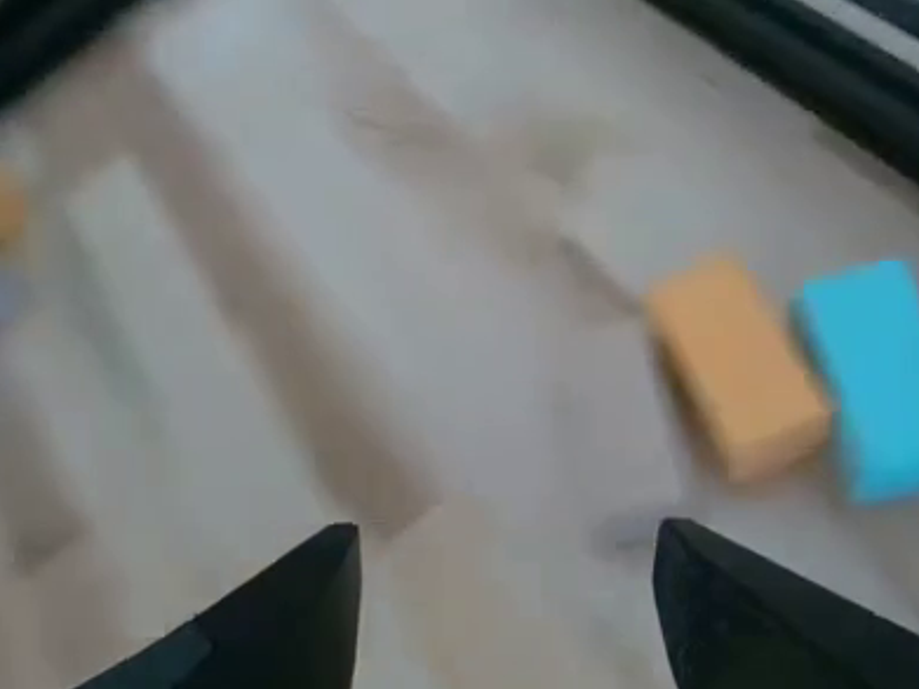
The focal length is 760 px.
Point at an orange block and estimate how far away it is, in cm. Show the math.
Location: (739, 370)
Opposite edges: (685, 269), (789, 469)
Apparent size = √((789 - 685)² + (469 - 269)²) = 225 px
True size ≈ 6.7 cm
Depth = focal length × true size / apparent size = 760 × 6.7 / 225 = 22.6 cm
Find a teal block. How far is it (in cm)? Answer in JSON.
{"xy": [882, 372], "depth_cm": 20.4}
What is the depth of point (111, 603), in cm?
29.1
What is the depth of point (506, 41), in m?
0.334
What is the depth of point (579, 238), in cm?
28.4
